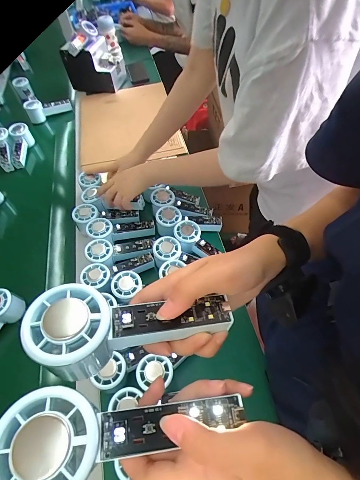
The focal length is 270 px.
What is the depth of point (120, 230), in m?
0.609
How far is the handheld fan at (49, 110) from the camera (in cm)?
94.4
